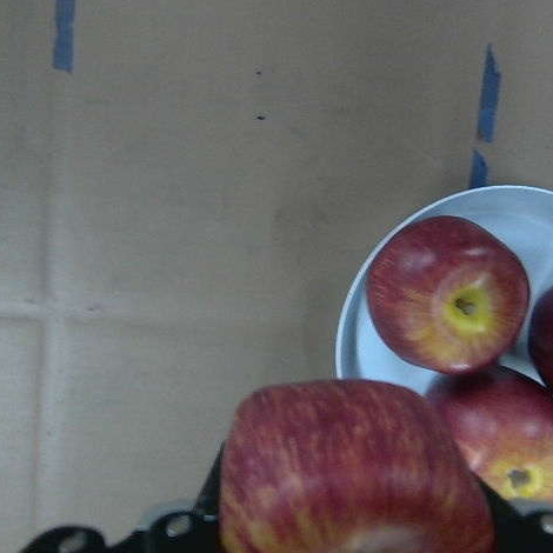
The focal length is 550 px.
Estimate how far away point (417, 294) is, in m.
0.249
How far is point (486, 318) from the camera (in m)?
0.253
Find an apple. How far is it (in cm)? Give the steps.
Position in the image: (346, 465)
Edge pixels: (221, 465), (466, 465)
Apparent span = 466 - 221 = 245 px
Physical span ~ 5.4 cm
Distance from the camera = focal length * physical span / apparent span = 550 * 5.4 / 245 = 12.1 cm
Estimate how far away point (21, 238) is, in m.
0.305
